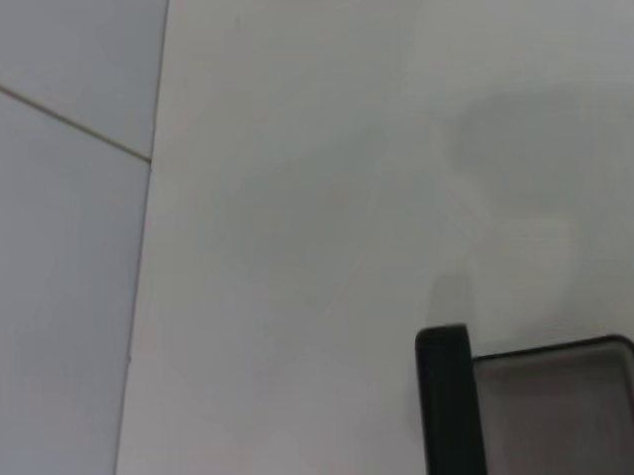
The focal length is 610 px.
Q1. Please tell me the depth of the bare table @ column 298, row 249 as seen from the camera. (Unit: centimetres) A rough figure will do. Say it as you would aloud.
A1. thirty-two centimetres

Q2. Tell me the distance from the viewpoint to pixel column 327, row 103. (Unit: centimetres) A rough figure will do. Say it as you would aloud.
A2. thirty-four centimetres

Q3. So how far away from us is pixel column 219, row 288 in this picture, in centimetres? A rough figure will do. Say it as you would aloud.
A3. thirty-five centimetres

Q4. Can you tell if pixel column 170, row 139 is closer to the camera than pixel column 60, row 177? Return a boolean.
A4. false

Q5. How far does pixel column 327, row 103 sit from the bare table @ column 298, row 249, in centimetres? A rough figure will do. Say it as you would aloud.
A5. eight centimetres

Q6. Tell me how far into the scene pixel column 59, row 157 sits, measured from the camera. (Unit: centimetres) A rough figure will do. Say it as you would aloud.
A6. thirty-seven centimetres

